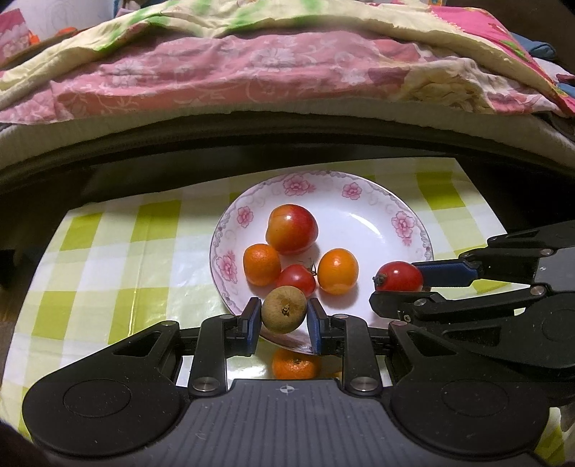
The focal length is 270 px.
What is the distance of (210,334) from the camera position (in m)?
0.091

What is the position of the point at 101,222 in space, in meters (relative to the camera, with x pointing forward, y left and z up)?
(0.268, 0.223, 0.024)

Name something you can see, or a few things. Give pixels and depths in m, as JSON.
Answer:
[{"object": "brown fruit", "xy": [284, 313], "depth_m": 0.137}, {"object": "plate", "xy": [413, 230], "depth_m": 0.220}]

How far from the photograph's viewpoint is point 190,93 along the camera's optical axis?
20.5 centimetres

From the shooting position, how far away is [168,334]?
0.284ft

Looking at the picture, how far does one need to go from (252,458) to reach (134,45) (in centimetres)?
36.5

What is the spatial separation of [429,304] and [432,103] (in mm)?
241

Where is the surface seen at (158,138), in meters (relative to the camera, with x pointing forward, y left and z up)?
(0.267, 0.147, 0.119)

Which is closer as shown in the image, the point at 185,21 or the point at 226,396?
the point at 226,396

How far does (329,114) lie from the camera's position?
0.264 metres

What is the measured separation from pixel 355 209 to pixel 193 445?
249mm

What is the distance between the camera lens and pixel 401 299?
144mm

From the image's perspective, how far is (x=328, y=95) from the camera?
226 millimetres

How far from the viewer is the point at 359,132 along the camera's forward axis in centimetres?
27.8

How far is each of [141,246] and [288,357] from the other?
0.617 ft

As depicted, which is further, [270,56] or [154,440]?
[270,56]

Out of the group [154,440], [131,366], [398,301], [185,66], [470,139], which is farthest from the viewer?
[470,139]

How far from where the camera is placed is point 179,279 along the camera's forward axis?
0.226 metres
